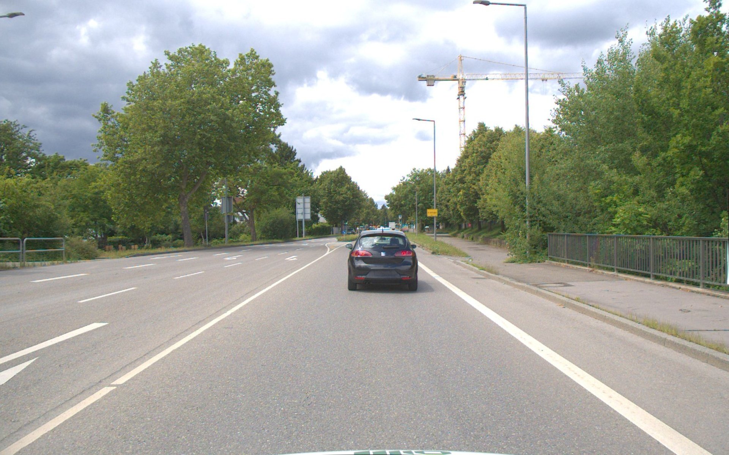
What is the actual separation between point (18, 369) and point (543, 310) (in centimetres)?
846

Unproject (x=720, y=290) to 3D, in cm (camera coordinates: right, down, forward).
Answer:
(684, 124, 1195)

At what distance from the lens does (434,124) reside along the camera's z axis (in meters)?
53.2

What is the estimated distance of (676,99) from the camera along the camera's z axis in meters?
17.2

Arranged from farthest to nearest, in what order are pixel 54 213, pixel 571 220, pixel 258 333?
pixel 54 213 → pixel 571 220 → pixel 258 333

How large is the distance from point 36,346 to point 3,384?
199 cm

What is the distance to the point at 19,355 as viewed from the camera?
7499 millimetres

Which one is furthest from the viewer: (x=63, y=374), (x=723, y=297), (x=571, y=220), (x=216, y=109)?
(x=216, y=109)

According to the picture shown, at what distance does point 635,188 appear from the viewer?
67.0 feet

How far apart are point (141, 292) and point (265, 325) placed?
6.04 metres

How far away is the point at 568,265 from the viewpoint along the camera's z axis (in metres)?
20.7

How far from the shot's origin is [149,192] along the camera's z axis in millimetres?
42433

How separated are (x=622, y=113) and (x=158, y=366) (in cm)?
1838

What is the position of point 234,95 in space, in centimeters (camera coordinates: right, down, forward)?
(-968, -873, 4375)

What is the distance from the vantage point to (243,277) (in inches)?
764

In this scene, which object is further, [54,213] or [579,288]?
[54,213]

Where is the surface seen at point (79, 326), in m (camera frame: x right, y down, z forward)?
(-4.54, 1.53, 9.56)

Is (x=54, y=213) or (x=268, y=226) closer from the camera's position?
(x=54, y=213)

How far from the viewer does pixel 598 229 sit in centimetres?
2145

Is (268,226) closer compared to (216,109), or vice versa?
(216,109)

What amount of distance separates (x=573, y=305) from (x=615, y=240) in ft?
20.7

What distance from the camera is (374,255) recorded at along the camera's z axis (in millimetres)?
14147

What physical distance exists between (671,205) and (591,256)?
2.85 meters
